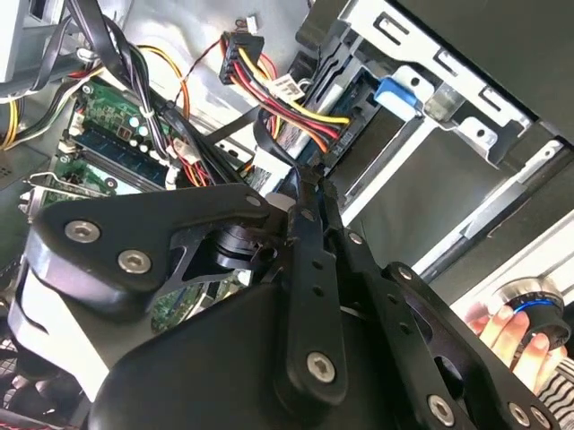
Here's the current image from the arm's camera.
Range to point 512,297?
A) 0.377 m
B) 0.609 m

A) 0.377 m

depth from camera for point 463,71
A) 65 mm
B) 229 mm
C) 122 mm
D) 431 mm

C) 122 mm

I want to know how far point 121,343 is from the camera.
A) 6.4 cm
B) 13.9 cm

A) 6.4 cm

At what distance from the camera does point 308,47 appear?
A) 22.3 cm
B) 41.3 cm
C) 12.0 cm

C) 12.0 cm

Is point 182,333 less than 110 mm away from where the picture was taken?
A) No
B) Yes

B) Yes

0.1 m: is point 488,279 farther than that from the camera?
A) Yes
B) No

A) Yes

